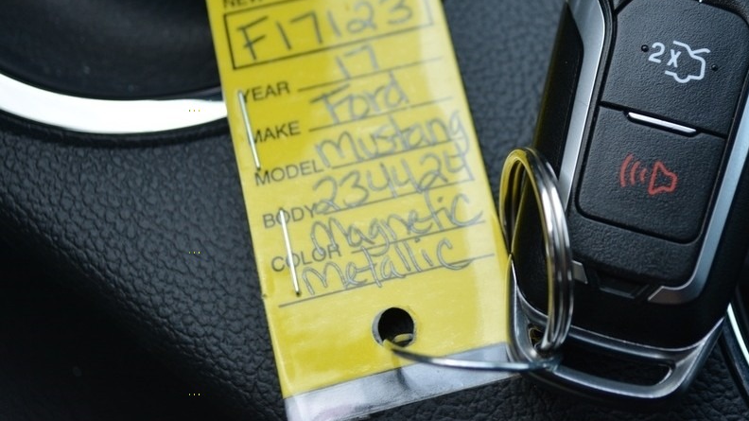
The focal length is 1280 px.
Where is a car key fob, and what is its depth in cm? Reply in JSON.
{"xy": [671, 101], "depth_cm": 17.4}
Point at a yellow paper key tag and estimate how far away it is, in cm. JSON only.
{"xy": [355, 151], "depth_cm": 19.8}
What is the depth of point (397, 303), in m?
0.191
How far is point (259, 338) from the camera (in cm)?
19.3
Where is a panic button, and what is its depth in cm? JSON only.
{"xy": [648, 177], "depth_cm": 17.2}
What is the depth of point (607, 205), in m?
0.171
